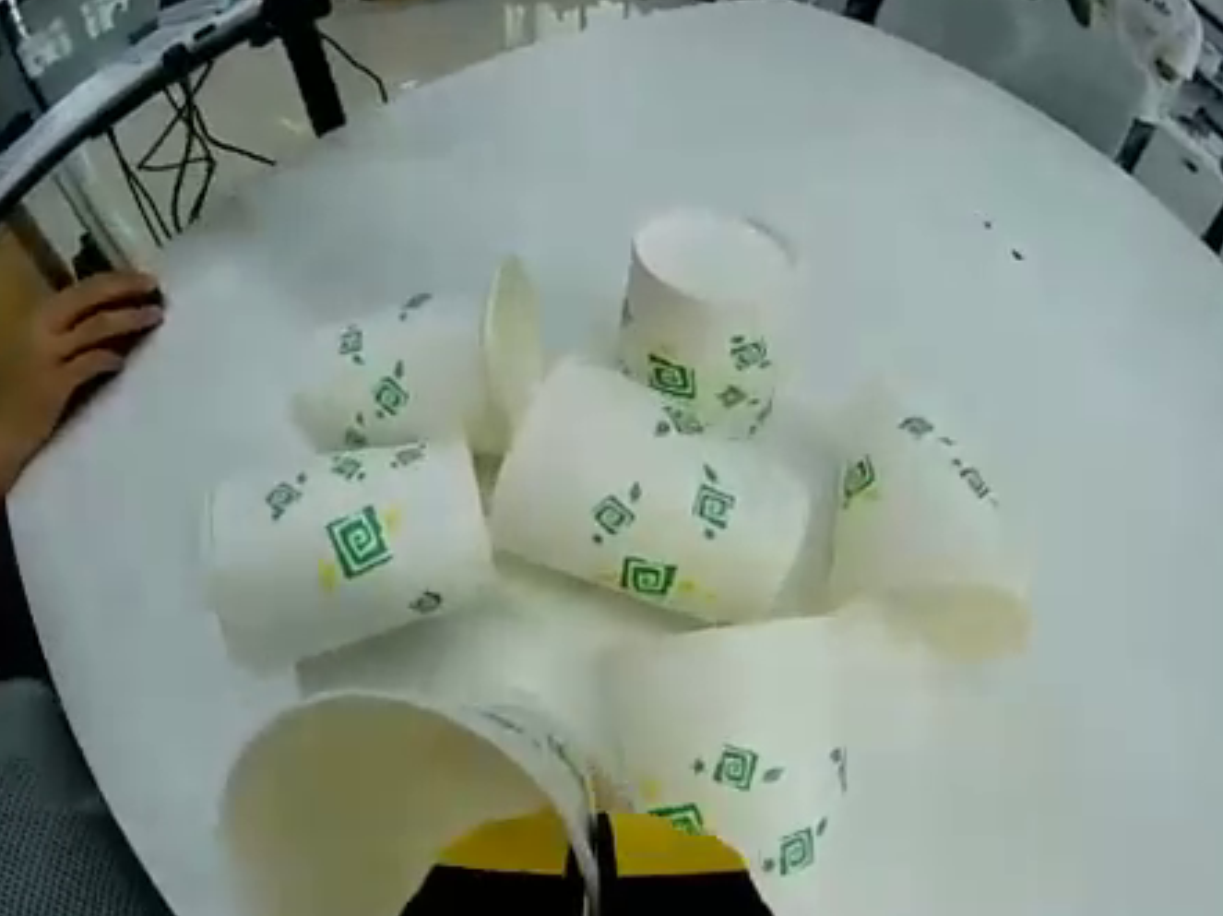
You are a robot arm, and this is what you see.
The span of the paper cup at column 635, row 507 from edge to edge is 5.0 cm.
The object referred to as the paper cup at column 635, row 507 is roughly 8.6 cm long.
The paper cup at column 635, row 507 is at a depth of 15.9 cm.
